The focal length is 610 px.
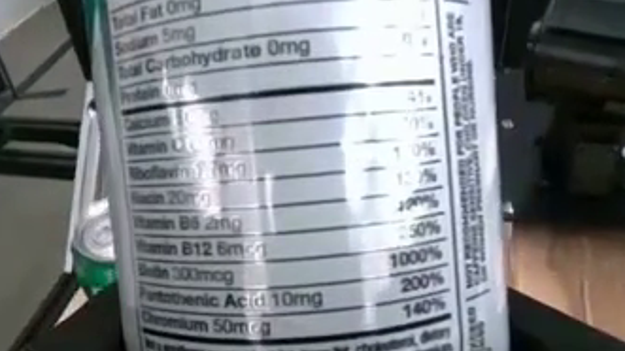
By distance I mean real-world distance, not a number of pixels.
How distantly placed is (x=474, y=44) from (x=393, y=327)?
1.39 inches

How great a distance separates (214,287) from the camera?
67 mm

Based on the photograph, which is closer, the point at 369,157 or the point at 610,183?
the point at 369,157

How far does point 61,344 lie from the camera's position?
7.3 centimetres

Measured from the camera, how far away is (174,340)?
70mm

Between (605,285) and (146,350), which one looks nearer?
(146,350)

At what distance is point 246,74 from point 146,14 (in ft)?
0.047

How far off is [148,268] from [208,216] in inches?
0.46

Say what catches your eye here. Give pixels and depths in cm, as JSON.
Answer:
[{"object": "printed label", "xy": [293, 174], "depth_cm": 6.5}]

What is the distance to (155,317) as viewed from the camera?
71 mm

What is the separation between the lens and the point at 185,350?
0.069 meters

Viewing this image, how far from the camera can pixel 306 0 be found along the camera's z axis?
65mm

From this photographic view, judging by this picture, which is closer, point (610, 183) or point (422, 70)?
point (422, 70)

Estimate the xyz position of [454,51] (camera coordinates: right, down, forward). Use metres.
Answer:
(0.016, -0.014, 0.073)

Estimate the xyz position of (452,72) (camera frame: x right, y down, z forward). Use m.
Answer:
(0.016, -0.012, 0.073)

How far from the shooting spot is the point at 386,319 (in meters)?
0.067

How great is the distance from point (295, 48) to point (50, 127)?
2.011ft

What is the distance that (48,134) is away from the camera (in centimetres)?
61.1
